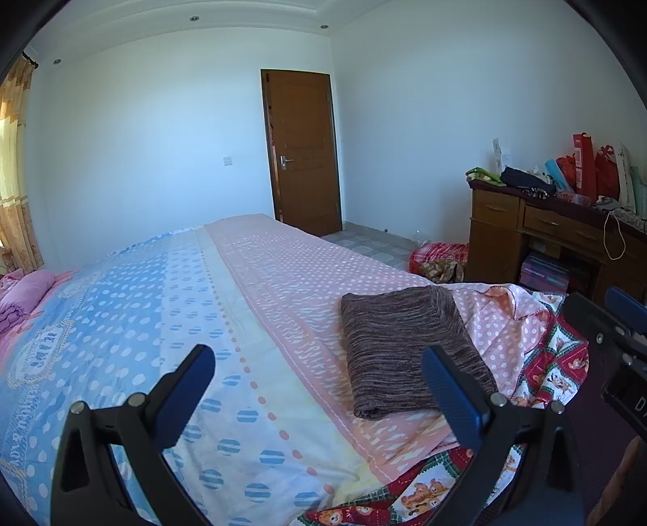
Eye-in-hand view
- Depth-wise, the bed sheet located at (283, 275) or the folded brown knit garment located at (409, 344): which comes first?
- The folded brown knit garment.
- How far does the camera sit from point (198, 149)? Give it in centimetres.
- 200.6 cm.
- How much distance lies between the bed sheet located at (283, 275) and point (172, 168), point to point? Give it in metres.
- 2.111 m.
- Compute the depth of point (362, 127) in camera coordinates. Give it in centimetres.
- 234.0 cm.
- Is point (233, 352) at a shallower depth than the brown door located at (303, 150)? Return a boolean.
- True
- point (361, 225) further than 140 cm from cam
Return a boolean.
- True
